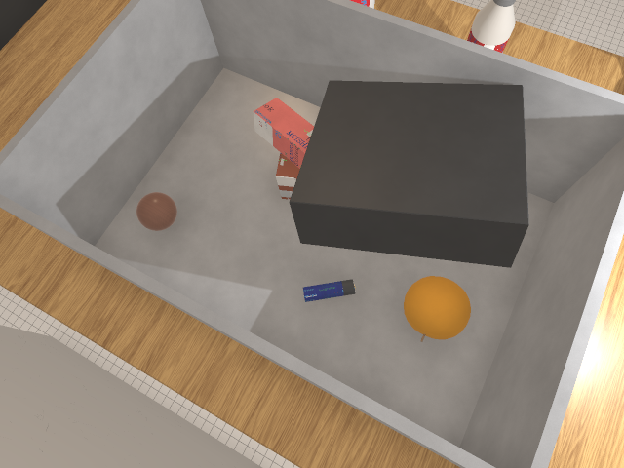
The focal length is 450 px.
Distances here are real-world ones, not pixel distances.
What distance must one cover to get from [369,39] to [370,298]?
338 millimetres

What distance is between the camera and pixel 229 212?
2.234 feet

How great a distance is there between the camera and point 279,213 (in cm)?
67.5

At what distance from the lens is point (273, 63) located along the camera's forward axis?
2.288 ft

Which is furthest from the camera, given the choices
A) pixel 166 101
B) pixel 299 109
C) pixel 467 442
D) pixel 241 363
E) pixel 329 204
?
pixel 299 109

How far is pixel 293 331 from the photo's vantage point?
611 mm

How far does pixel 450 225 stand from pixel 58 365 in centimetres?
103.6

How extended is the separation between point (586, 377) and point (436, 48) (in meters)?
0.452

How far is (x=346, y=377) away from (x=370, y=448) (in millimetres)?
88

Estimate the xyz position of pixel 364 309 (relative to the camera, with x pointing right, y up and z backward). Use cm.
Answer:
(7.2, -10.4, -61.6)

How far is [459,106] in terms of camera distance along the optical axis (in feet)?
1.609

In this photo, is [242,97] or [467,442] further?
[242,97]

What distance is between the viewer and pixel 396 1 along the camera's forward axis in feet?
2.674

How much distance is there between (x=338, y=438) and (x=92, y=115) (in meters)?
0.510

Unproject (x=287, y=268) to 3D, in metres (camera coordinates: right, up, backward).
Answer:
(-0.036, -0.050, -0.644)

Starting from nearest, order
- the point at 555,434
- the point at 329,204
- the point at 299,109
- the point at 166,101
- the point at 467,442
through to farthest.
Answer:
the point at 555,434 → the point at 329,204 → the point at 467,442 → the point at 166,101 → the point at 299,109

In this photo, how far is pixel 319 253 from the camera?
0.649 m

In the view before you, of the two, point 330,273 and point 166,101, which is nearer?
point 330,273

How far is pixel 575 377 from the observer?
1.212ft

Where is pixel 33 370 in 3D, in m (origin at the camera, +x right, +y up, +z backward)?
(-0.574, -0.281, -0.924)

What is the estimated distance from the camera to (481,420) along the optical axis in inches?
20.36

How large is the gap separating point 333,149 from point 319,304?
0.779 ft

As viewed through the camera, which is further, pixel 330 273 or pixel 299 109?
pixel 299 109
